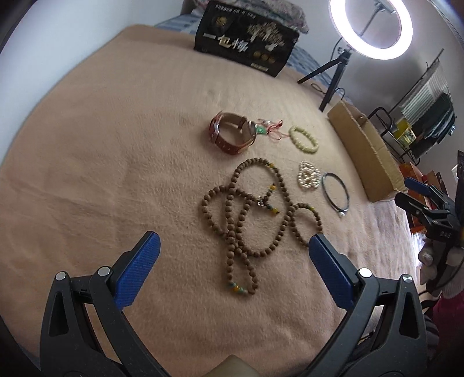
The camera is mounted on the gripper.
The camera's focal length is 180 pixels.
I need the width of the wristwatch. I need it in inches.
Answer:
Around 2.2 in.
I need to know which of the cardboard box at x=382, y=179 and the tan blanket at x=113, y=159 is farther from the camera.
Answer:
The cardboard box.
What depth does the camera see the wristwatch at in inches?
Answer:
Around 8.8 in.
